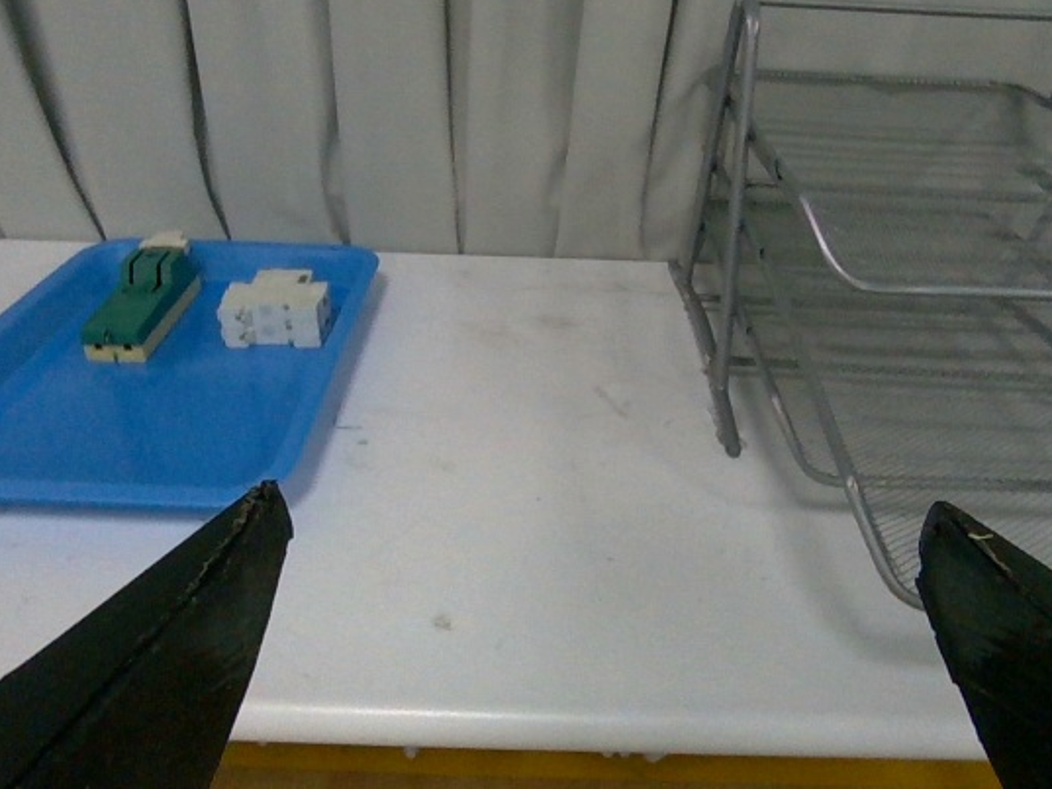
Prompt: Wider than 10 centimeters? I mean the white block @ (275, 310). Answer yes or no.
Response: no

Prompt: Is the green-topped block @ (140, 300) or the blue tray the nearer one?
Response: the blue tray

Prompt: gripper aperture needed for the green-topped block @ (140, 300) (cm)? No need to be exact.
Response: ~6 centimeters

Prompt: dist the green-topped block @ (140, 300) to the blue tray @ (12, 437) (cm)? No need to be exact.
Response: ~14 centimeters

